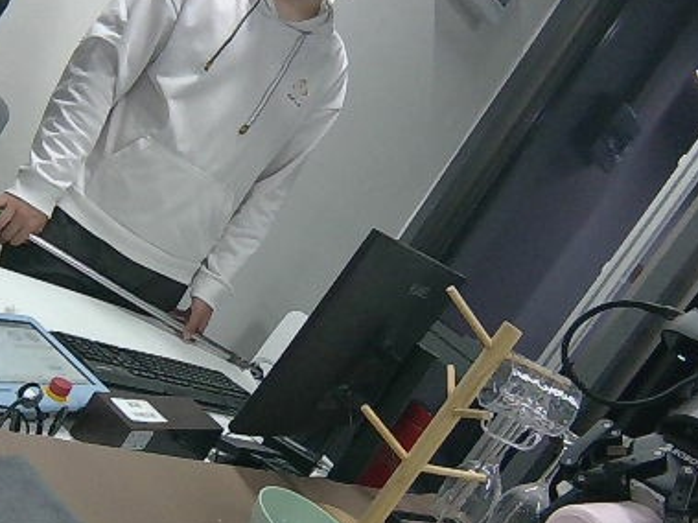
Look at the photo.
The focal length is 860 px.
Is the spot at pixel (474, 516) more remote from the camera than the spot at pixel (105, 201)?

no

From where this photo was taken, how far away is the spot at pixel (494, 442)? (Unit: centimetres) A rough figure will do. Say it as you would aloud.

one hundred sixteen centimetres

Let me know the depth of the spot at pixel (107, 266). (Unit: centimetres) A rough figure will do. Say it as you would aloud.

one hundred seventy centimetres

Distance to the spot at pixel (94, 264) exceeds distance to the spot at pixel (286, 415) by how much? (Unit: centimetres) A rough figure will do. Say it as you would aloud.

fifty-one centimetres

